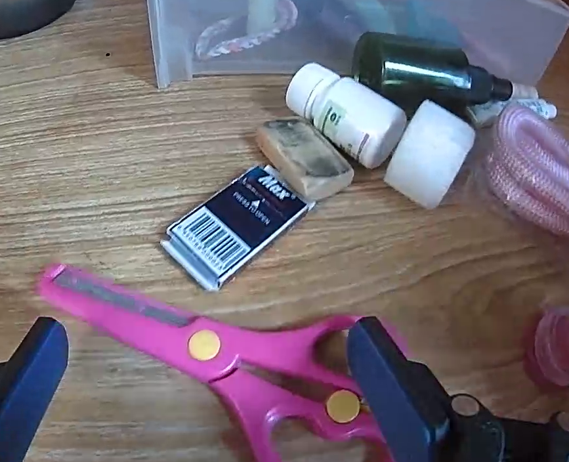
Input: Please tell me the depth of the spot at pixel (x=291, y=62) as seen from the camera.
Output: Roughly 197 millimeters from the viewpoint.
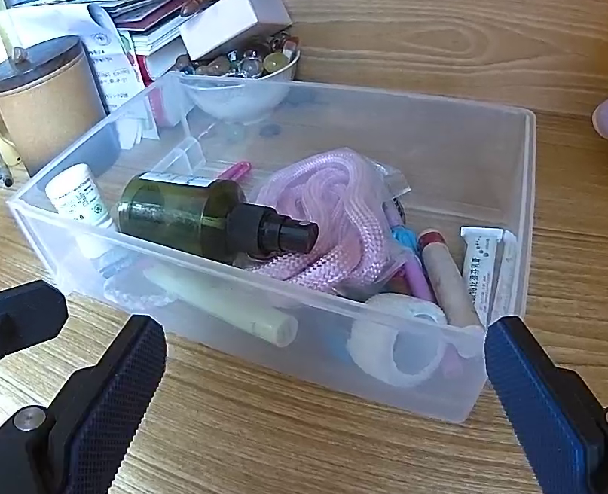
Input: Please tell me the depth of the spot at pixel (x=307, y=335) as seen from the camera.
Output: Roughly 178 millimeters from the viewpoint.
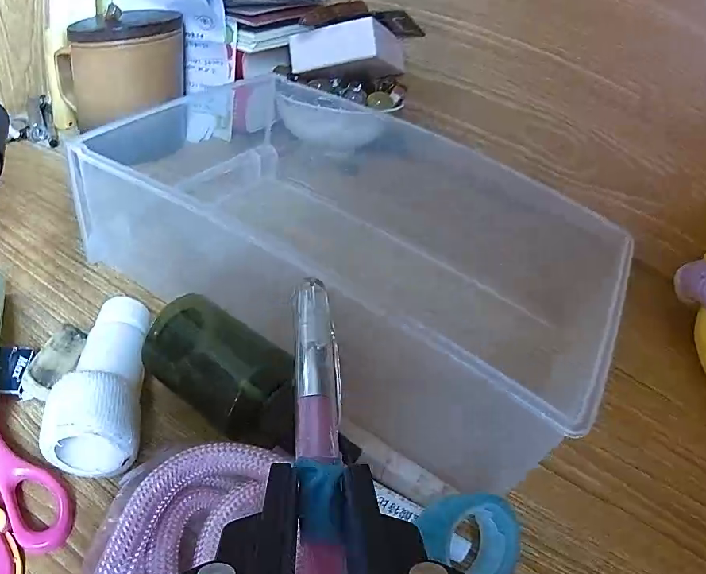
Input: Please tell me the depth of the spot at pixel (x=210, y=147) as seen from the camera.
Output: Roughly 301 millimeters from the viewpoint.
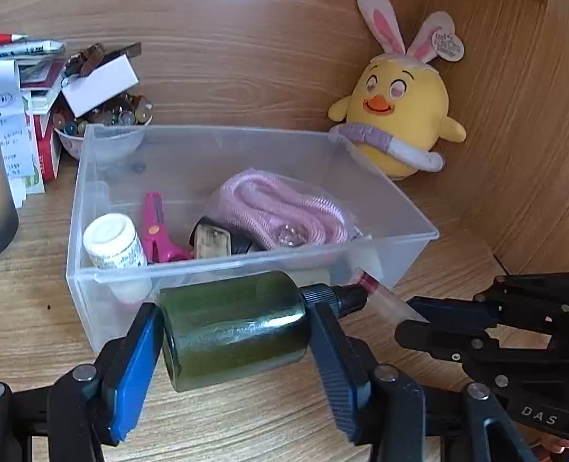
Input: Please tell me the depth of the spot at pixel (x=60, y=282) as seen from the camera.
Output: Roughly 192 millimeters from the viewpoint.
